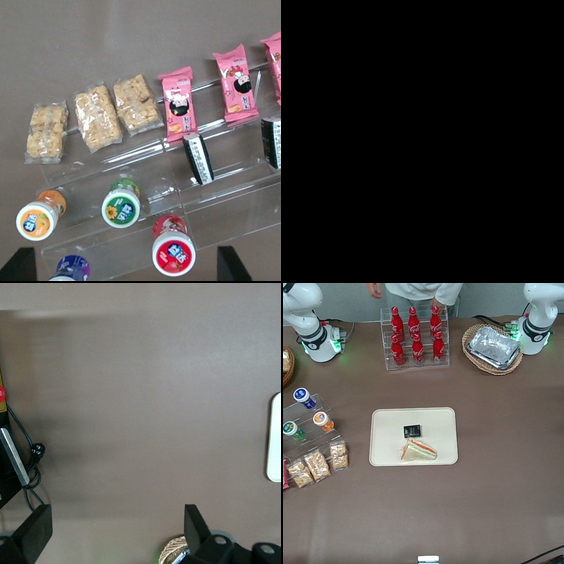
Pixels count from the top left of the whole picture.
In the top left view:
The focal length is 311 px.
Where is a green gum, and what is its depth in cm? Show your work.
Pixel: (120, 205)
Edges: (102, 204), (140, 204)
Apparent size = 140 - 102 = 38 px
Physical size ~ 5.5 cm
Depth = focal length * physical size / apparent size = 311 * 5.5 / 38 = 45.0 cm
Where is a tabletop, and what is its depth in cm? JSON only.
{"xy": [128, 22], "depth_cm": 57.8}
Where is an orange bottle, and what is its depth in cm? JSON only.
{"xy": [38, 215], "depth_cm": 44.4}
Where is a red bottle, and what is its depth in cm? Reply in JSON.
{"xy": [171, 250], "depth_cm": 38.7}
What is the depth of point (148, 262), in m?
0.628
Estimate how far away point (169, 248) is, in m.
0.387
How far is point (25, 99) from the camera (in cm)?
59.3
